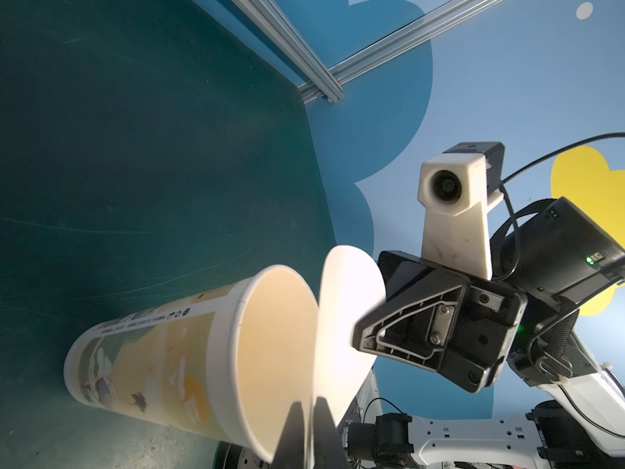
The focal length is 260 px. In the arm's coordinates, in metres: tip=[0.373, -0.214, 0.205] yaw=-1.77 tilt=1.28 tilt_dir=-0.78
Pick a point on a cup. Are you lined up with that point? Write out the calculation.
Cup: at (166, 348)
Going straight down, the gripper lands at: (128, 393)
Gap right in the picture ≈ -0.012 m, ignoring height (the point only appears right of the landing spot because of the viewpoint)
Gap up in the picture ≈ 0.018 m
Picture right, in the arm's axes = (cos(yaw), sin(yaw)) = (cos(-1.77), sin(-1.77)) = (-0.198, -0.980)
Picture up, in the arm's axes = (-sin(yaw), cos(yaw)) = (0.980, -0.198)
Move = gap right * picture right + gap up * picture up = -0.012 * (-0.198, -0.980) + 0.018 * (0.980, -0.198) = (0.020, 0.008) m
New position = tip + move = (0.373, -0.214) + (0.020, 0.008) = (0.393, -0.206) m
Distance to move = sqrt(0.020^2 + 0.008^2) = 0.022 m
Lined up (within 0.02 m)? 0.022 >= 0.02, so no
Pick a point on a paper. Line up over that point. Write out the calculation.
Paper: at (345, 325)
Going straight down, the gripper lands at: (128, 393)
Gap right in the picture ≈ 0.043 m
Gap up in the picture ≈ 0.031 m
Picture right, in the arm's axes = (cos(yaw), sin(yaw)) = (cos(-1.77), sin(-1.77)) = (-0.198, -0.980)
Picture up, in the arm's axes = (-sin(yaw), cos(yaw)) = (0.980, -0.198)
Move = gap right * picture right + gap up * picture up = 0.043 * (-0.198, -0.980) + 0.031 * (0.980, -0.198) = (0.022, -0.048) m
New position = tip + move = (0.373, -0.214) + (0.022, -0.048) = (0.395, -0.262) m
Distance to move = sqrt(0.022^2 + (-0.048)^2) = 0.053 m
Already lined up (within 0.02 m)? 0.053 >= 0.02, so no
